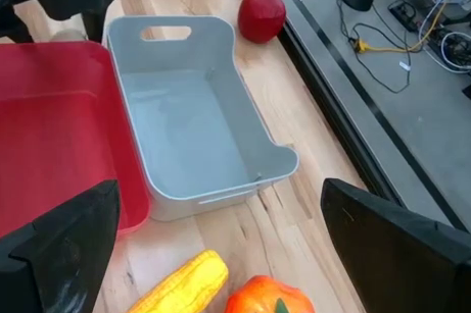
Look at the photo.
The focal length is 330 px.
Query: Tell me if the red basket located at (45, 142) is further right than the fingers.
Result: No
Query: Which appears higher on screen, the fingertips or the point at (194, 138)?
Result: The point at (194, 138)
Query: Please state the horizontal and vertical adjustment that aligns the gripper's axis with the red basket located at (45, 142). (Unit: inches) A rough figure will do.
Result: 6 left; 2 down
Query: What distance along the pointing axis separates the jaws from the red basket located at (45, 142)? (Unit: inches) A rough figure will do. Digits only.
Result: 8
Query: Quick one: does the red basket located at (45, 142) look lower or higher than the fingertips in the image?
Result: Higher
